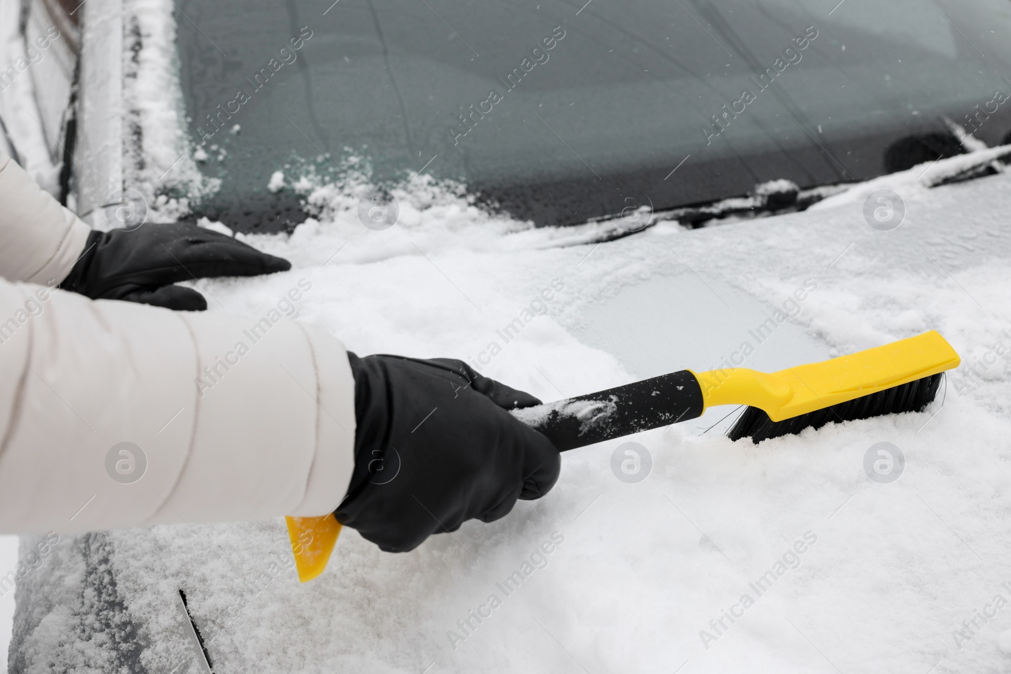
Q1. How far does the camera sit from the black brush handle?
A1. about 53.6 centimetres

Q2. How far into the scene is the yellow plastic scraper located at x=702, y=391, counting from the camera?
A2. about 54.5 centimetres

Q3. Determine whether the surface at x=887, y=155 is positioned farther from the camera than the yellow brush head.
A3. yes

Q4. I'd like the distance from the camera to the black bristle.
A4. about 59.7 centimetres

